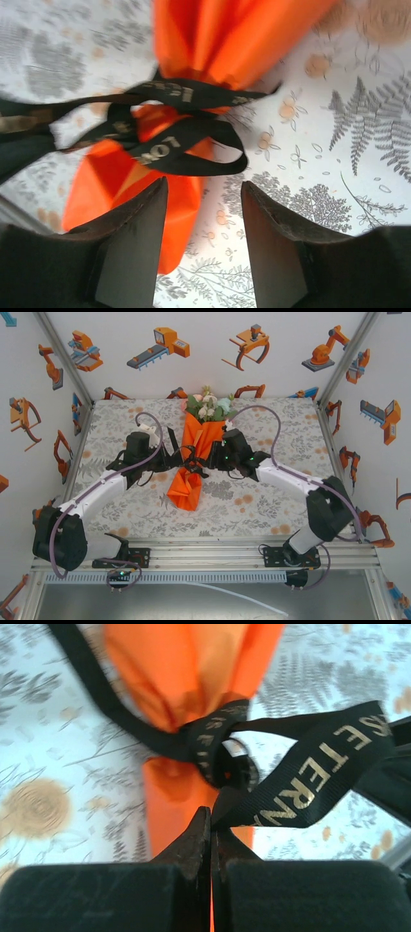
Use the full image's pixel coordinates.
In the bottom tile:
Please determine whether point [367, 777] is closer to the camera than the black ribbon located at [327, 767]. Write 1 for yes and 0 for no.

0

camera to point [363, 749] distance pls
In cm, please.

It's about 10.3 cm away.

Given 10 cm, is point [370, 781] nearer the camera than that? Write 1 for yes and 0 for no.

0

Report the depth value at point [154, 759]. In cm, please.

The camera is 22.6 cm from point [154, 759].

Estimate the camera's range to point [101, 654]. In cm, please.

About 24.0 cm.

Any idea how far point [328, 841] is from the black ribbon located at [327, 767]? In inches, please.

Just about 13.6 in.

